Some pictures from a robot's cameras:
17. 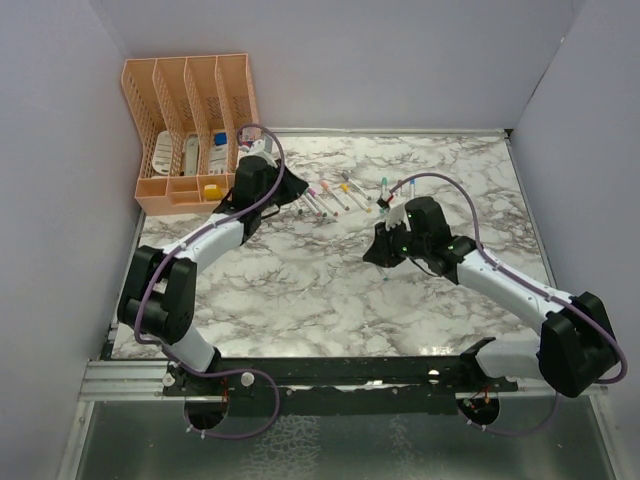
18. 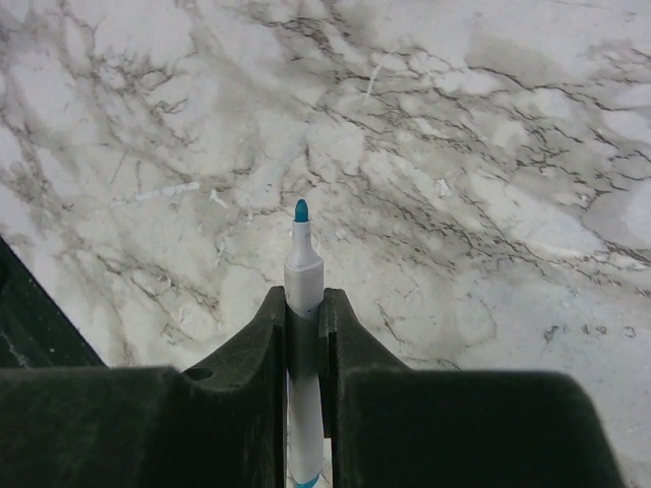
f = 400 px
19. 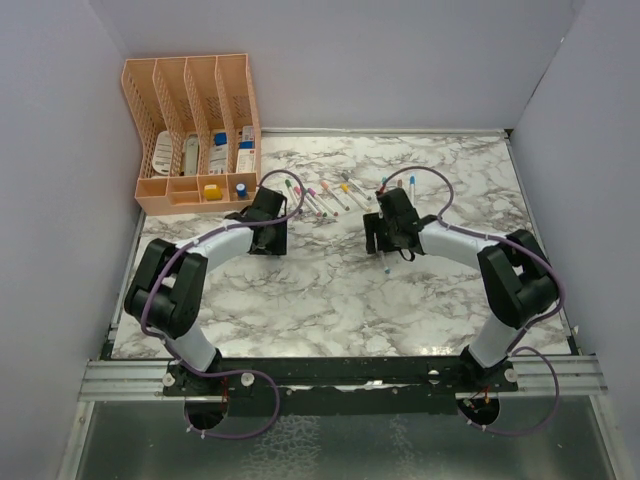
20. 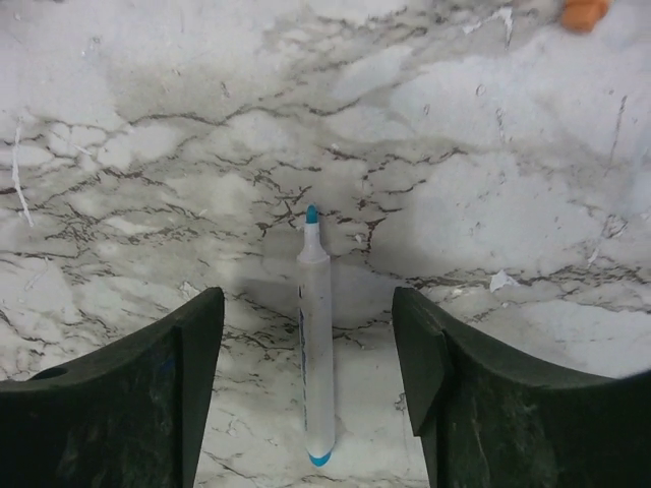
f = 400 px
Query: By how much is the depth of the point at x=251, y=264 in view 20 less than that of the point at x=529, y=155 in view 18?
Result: 5.9 cm.
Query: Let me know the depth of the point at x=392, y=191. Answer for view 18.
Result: Roughly 24.5 cm.
